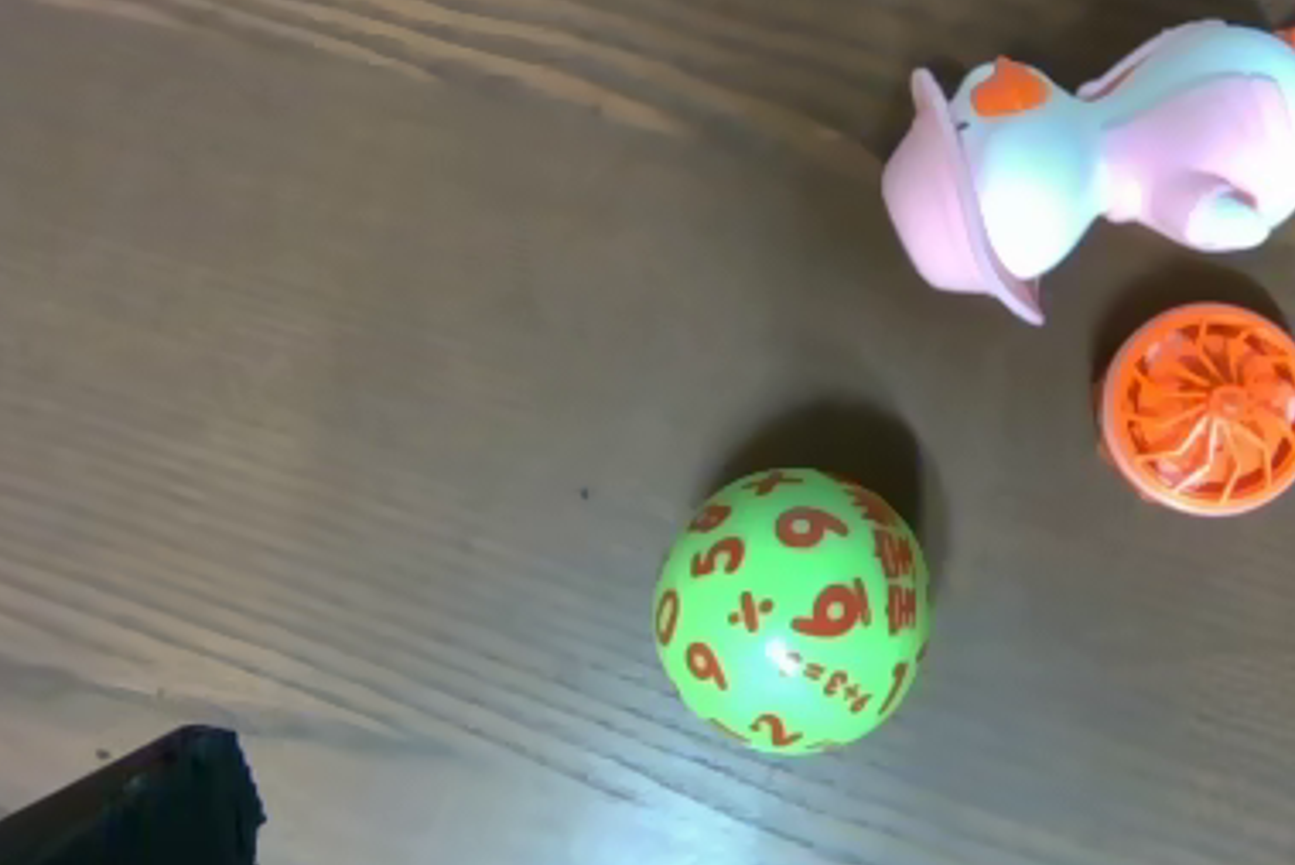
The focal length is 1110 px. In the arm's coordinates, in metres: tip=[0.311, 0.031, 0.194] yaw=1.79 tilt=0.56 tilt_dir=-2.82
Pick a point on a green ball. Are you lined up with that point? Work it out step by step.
Green ball: at (794, 606)
Going straight down, the gripper lands at: (798, 622)
Error right in the image: about -0.001 m
Error up in the image: about 0.003 m
Image right, in the arm's axes = (cos(yaw), sin(yaw)) = (cos(1.79), sin(1.79)) = (-0.217, 0.976)
Image up, in the arm's axes = (-sin(yaw), cos(yaw)) = (-0.976, -0.217)
Move = error right * image right + error up * image up = -0.001 * (-0.217, 0.976) + 0.003 * (-0.976, -0.217) = (-0.003, -0.002) m
New position = tip + move = (0.311, 0.031) + (-0.003, -0.002) = (0.308, 0.029) m
Length of the move = sqrt((-0.003)^2 + (-0.002)^2) = 0.004 m
Lined up (within 0.02 m)? 0.004 < 0.02, so yes
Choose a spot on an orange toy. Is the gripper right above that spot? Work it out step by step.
Orange toy: at (1211, 391)
Going straight down, the gripper lands at: (798, 622)
Error right in the image: about 0.099 m
Error up in the image: about 0.053 m
Image right, in the arm's axes = (cos(yaw), sin(yaw)) = (cos(1.79), sin(1.79)) = (-0.217, 0.976)
Image up, in the arm's axes = (-sin(yaw), cos(yaw)) = (-0.976, -0.217)
Move = error right * image right + error up * image up = 0.099 * (-0.217, 0.976) + 0.053 * (-0.976, -0.217) = (-0.073, 0.085) m
New position = tip + move = (0.311, 0.031) + (-0.073, 0.085) = (0.238, 0.116) m
Length of the move = sqrt((-0.073)^2 + 0.085^2) = 0.112 m
Lined up (within 0.02 m)? 0.112 >= 0.02, so no
